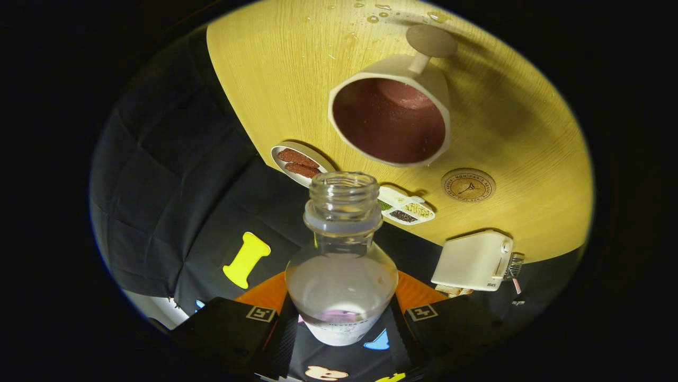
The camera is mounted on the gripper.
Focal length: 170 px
Of the surface at (212,168) and the surface at (455,249), is the latter farther from the camera? (Y/N) N
the surface at (240,131) further than 200 centimetres from cam
(Y/N) N
the camera and the surface at (299,148) more than 60 centimetres apart? (Y/N) N
Which one is farther, camera-wise: the surface at (213,162) or the surface at (342,293)? the surface at (213,162)
Give the 3D distance separating the surface at (342,293) and the surface at (240,131). Give it in centimetres. Spell it out. ninety-seven centimetres
How much distance separates the camera from the surface at (228,131), in centimetres? Spell it out. sixty-nine centimetres
Please estimate how far the surface at (213,162) lies from the surface at (299,148). Give it in centimetres. Spell it out. sixty-three centimetres
